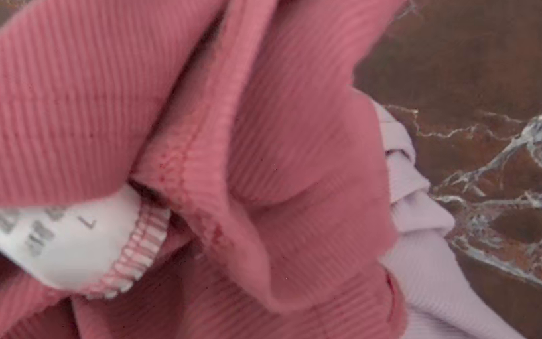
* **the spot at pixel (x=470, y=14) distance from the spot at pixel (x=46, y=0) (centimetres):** 30.8
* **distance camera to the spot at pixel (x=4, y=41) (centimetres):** 5.4
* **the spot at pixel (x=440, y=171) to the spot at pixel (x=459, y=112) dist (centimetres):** 3.7
